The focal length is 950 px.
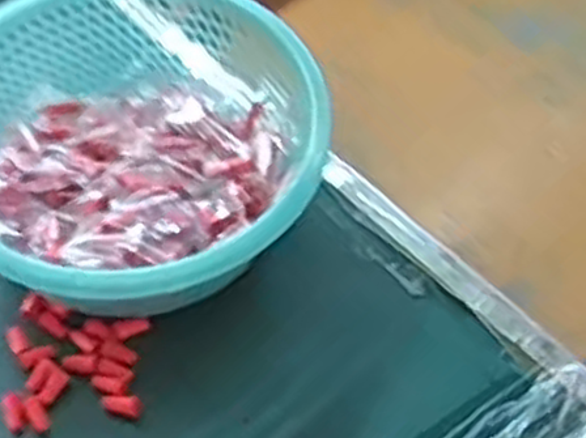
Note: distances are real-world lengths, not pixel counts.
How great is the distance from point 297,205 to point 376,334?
0.359 feet

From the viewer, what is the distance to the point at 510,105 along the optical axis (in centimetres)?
171.3

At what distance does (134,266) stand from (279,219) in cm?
9.8

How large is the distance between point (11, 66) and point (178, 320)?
0.765ft

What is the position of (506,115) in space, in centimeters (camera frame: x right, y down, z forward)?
(37.7, -18.6, 172.0)

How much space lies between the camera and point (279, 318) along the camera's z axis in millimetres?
661

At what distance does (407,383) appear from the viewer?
0.63 m

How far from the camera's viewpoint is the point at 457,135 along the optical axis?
1.74m

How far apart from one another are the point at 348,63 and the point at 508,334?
1.15 m

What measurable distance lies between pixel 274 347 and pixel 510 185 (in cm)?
118.2

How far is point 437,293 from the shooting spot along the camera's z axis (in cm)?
66.0

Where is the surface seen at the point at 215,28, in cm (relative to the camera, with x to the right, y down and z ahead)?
(-6.0, -14.6, 71.4)

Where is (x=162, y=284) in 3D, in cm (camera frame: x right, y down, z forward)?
(-8.2, 4.1, 59.2)

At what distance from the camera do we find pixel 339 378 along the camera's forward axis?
632mm

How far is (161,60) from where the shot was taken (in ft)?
2.44

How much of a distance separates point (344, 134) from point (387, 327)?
114.7cm

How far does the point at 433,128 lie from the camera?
5.709ft

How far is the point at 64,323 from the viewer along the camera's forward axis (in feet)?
2.11
